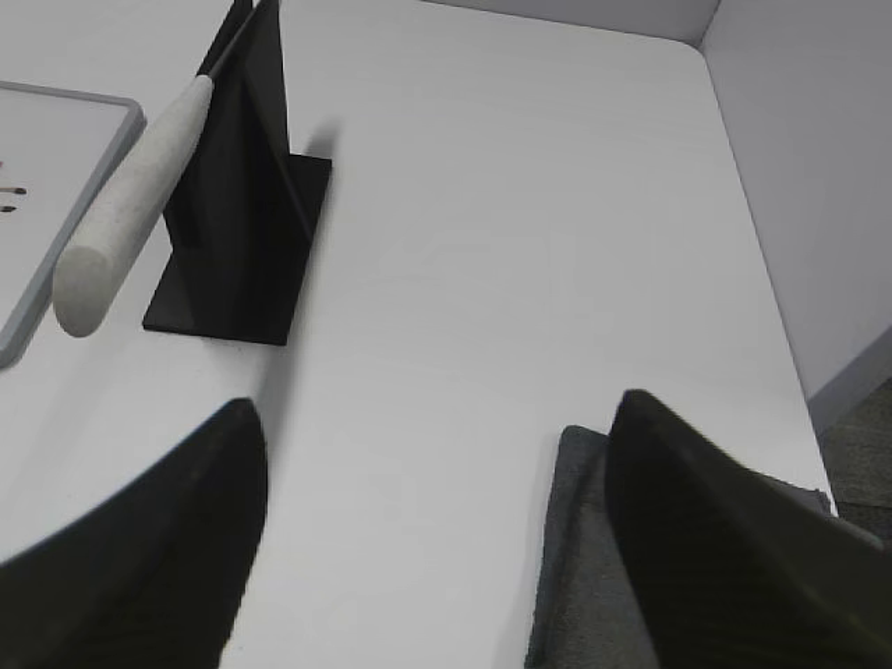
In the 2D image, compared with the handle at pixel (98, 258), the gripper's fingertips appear lower.
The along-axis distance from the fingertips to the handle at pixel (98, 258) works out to 0.11 meters.
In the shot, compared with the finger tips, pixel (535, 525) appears lower.
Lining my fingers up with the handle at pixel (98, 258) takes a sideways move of 0.11 meters to the left.
